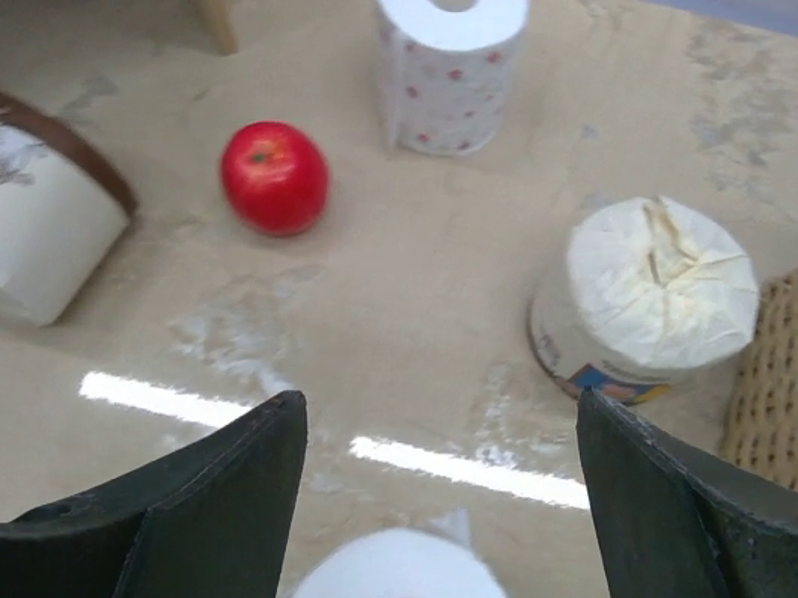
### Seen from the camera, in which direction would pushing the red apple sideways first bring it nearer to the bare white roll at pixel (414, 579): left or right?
right

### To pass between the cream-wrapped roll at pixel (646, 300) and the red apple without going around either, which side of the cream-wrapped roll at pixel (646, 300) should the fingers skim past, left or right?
left

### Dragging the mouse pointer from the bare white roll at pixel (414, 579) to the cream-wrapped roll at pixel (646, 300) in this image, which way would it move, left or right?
right

